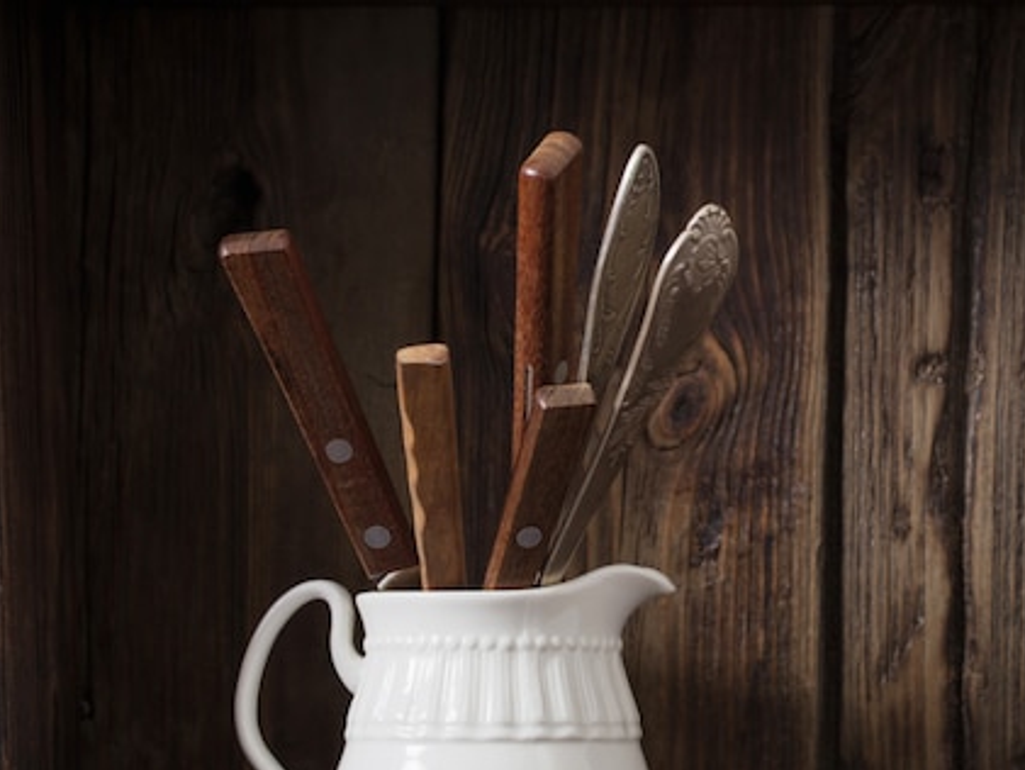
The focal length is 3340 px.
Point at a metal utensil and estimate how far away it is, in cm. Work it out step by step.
Location: (648, 366)
Endpoints: (541, 581), (721, 210)
Apparent span = √((721 - 541)² + (581 - 210)²) = 412 px
Actual span ≈ 13.1 cm
Depth = focal length · actual span / apparent span = 3340 · 13.1 / 412 = 106.2 cm
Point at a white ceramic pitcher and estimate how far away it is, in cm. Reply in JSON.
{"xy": [478, 746], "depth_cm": 104.1}
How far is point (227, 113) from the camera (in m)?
1.181
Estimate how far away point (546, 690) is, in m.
1.050
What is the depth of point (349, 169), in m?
1.181
